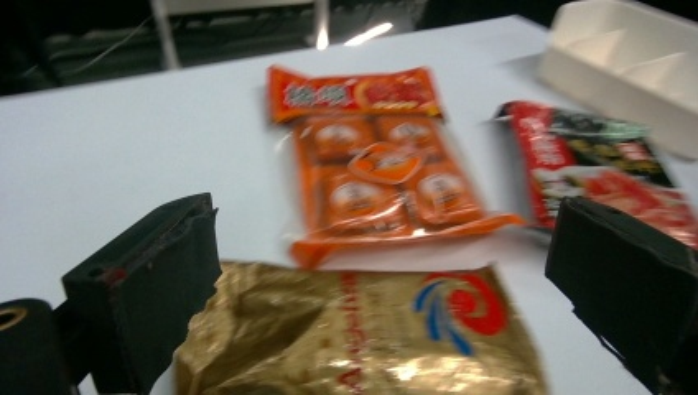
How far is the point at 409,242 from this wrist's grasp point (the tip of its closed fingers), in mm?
156

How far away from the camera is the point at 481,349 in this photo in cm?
18.7

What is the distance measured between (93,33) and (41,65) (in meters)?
0.61

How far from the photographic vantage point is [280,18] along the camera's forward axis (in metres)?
2.15

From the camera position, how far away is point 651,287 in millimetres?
63

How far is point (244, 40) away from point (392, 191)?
6.426 ft

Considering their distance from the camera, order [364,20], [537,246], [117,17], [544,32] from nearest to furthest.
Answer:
[537,246]
[544,32]
[117,17]
[364,20]

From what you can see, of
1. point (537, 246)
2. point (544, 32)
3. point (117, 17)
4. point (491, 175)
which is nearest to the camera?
point (537, 246)

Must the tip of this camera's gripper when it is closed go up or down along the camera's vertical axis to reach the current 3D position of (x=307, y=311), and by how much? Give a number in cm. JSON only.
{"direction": "down", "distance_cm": 5.3}

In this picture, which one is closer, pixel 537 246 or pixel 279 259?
pixel 279 259

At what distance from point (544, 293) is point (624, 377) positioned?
2.39 inches

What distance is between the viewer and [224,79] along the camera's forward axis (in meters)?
0.40

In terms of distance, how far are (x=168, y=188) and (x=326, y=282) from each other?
0.16 m

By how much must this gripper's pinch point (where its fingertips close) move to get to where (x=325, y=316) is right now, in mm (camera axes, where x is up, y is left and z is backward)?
(-55, 22, -72)

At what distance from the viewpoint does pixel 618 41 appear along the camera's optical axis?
0.49m

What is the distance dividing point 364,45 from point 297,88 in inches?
7.33

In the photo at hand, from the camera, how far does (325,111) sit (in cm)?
35.7

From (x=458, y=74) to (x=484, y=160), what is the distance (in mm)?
183

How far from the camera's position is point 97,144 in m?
0.30

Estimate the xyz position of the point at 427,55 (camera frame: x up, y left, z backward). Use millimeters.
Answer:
(205, -115, -513)

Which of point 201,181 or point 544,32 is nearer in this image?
point 201,181

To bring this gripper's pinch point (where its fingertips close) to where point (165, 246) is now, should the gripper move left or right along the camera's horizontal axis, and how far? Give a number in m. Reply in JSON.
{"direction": "left", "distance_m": 0.046}

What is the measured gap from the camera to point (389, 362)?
17.5cm

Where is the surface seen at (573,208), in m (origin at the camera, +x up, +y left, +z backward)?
(-0.002, -0.051, -0.080)

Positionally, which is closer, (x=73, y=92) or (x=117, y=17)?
(x=73, y=92)

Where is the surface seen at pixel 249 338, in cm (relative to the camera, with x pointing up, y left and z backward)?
(-7.1, 4.9, -17.8)

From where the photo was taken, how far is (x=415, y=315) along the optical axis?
194 millimetres
